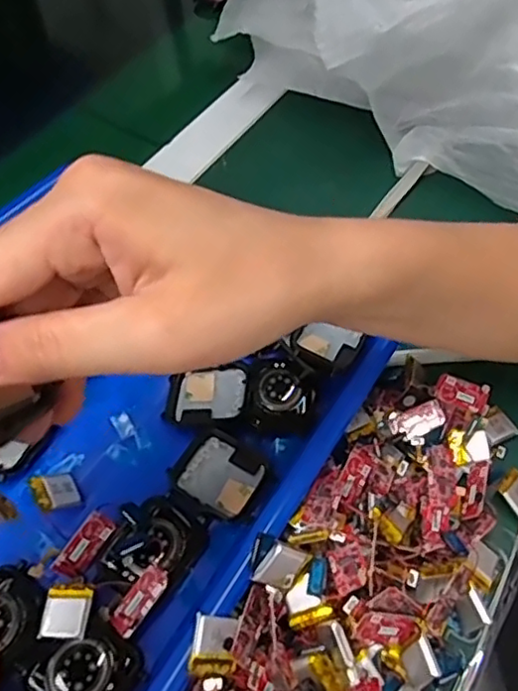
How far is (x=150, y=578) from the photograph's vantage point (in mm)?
286

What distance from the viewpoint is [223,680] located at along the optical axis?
256 millimetres

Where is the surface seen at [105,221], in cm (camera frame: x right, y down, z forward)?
(-4.0, -3.5, 17.6)

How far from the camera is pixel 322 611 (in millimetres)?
272

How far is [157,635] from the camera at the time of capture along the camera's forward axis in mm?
288

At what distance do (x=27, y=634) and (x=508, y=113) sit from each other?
15.09 inches

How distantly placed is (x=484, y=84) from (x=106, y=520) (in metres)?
0.340

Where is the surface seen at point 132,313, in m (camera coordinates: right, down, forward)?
(-0.033, -0.010, 0.179)

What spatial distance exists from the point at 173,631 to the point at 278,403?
113 mm

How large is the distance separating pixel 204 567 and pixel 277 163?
11.39 inches

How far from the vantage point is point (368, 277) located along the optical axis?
0.207m

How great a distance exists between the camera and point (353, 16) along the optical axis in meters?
0.365

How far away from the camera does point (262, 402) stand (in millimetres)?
333

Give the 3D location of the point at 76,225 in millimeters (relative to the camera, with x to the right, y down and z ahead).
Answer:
(-48, -34, 176)

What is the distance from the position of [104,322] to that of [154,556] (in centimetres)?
15.2

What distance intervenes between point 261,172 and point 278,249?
11.21 inches

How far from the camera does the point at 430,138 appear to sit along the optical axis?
16.48 inches

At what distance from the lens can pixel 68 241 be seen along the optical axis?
0.179 meters
